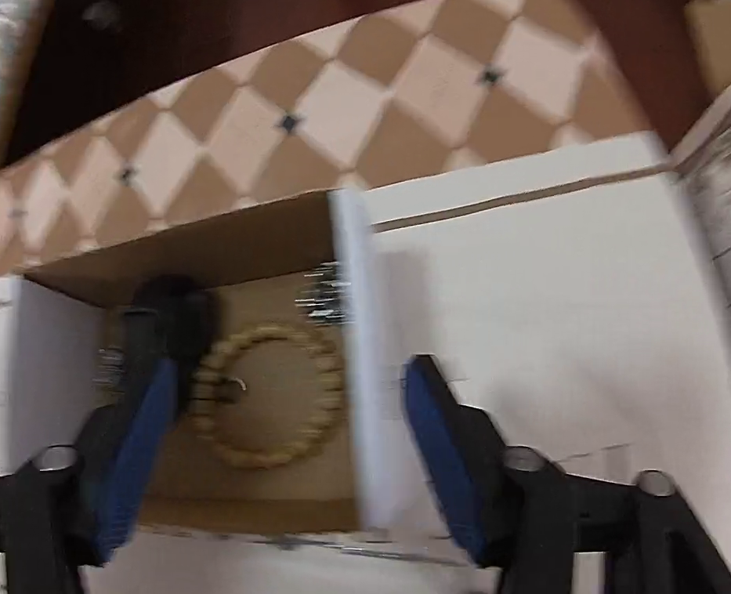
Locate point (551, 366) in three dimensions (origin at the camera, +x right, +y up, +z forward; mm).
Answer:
(85, -33, 208)

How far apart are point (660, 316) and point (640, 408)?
0.04m

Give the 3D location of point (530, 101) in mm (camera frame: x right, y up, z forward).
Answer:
(93, 103, 239)

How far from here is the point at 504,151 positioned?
236 mm

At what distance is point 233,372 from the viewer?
0.24 metres

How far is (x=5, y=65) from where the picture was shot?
47.6 centimetres

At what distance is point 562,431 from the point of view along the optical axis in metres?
0.20

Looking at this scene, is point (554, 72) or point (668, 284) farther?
point (554, 72)

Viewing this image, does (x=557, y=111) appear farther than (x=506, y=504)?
Yes

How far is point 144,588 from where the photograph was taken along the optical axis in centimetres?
21.9

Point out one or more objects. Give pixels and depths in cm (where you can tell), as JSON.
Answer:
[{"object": "wooden bead bracelet", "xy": [272, 397]}, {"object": "open cardboard box", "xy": [366, 335], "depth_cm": 15.6}, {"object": "black watch", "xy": [174, 319], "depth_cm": 21.3}]

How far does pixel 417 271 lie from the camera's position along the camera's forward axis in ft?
0.76

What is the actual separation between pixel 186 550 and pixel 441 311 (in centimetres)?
18.2

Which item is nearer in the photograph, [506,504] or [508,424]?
[506,504]

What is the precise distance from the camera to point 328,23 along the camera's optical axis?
0.86 meters

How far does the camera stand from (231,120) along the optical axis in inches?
11.01

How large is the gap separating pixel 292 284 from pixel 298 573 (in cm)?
14.7

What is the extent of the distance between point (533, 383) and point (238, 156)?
0.20 metres
